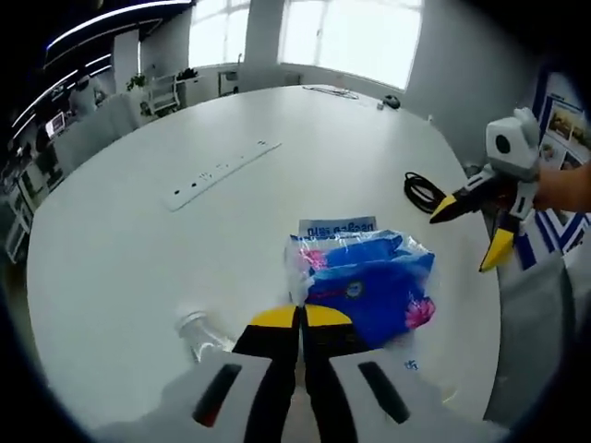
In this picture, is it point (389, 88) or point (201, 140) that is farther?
point (389, 88)

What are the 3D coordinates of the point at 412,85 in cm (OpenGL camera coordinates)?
(123.7, 148.4, -150.3)

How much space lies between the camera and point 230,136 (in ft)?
1.467

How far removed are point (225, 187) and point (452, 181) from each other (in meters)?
0.627

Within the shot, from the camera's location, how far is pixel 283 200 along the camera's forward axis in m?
0.294

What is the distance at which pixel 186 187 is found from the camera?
0.289 meters

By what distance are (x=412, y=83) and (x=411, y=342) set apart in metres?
2.388

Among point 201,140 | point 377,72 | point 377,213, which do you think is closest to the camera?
point 377,213

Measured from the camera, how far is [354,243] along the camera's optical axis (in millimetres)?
161

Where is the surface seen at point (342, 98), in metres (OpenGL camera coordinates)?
(0.277, 0.808, -1.096)

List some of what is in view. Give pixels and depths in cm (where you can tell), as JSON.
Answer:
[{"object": "cable", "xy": [423, 191]}, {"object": "clear bottle", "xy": [199, 332]}, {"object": "white round table", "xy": [138, 240], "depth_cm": 20.4}, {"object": "long white power strip", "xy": [221, 171], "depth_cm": 33.2}]

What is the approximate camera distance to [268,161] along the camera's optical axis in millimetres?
372

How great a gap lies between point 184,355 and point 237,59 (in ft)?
11.744

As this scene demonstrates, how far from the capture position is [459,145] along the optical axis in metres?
1.577

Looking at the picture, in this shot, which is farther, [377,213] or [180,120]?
[180,120]

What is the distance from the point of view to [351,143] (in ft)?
1.634

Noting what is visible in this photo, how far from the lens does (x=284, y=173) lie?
34.8 centimetres

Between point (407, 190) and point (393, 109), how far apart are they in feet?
4.351
